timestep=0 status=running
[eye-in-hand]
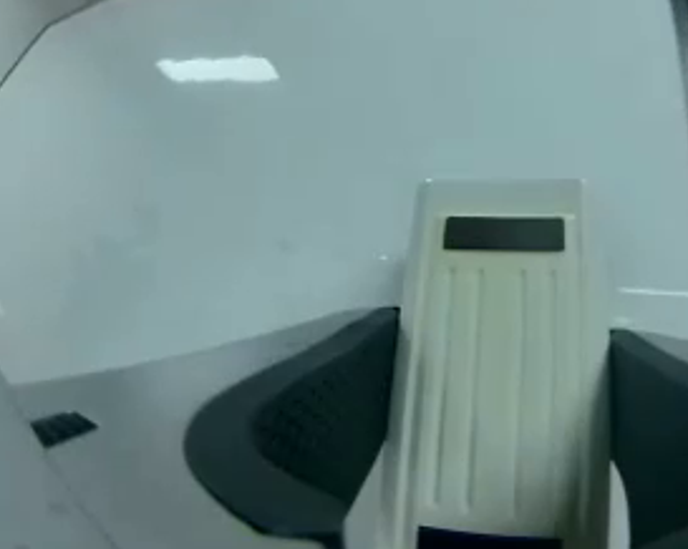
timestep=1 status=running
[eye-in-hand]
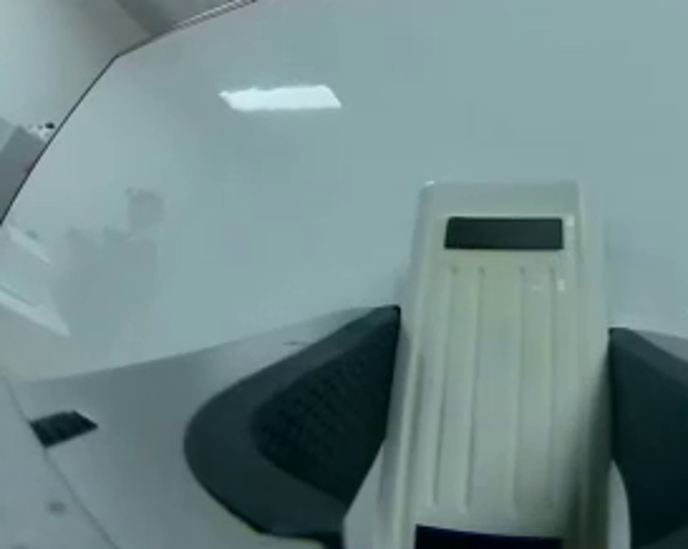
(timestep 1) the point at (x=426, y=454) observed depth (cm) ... 9
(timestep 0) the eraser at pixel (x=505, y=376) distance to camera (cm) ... 9
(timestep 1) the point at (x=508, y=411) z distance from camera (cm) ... 9
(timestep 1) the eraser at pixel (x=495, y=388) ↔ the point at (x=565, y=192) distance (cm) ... 5
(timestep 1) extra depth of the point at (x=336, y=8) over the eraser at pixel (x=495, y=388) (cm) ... 16
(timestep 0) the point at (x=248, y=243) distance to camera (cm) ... 17
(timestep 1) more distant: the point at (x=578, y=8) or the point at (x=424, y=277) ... point at (x=578, y=8)
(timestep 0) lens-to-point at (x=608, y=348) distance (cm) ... 8
